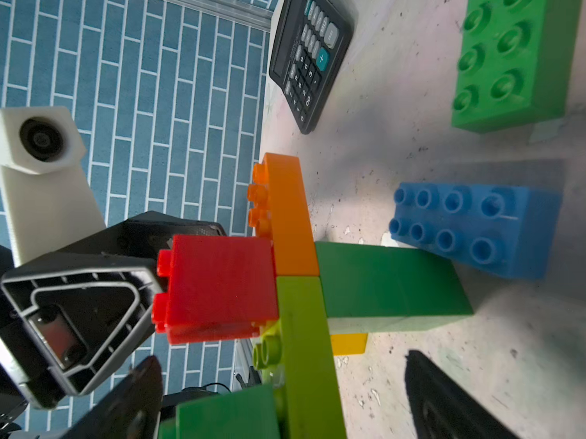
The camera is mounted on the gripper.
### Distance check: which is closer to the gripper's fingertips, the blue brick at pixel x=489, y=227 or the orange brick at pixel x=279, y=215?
The orange brick

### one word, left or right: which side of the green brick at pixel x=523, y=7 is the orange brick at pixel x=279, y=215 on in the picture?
Left

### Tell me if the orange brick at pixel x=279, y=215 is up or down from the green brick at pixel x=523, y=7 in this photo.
Down

